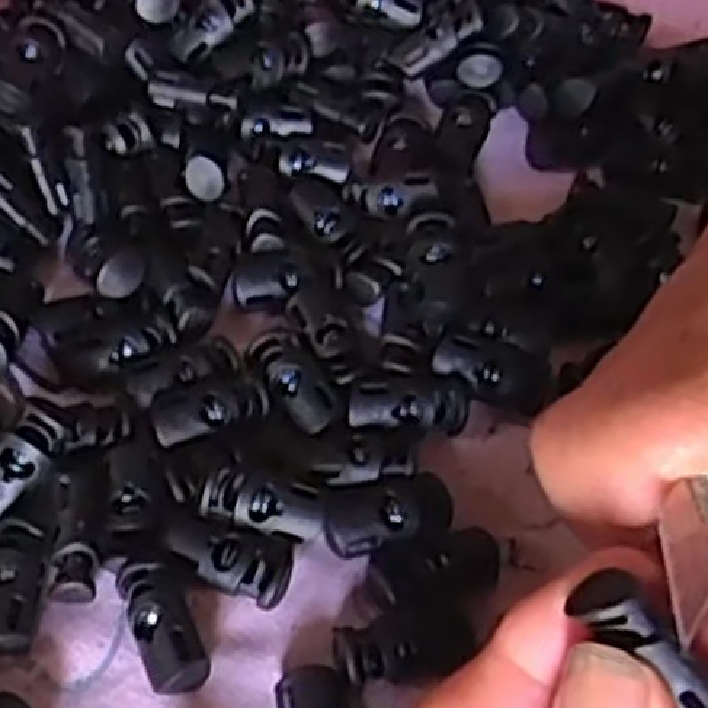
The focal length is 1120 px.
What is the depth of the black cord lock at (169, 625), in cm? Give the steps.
Endpoints: (141, 557), (187, 693)
Real size ≈ 3.0 cm
Size in pixels = √((187 − 141)² + (693 − 557)²) = 144 px
Depth = focal length × real size ÷ size in pixels = 1120 × 3.0 ÷ 144 = 23.3 cm
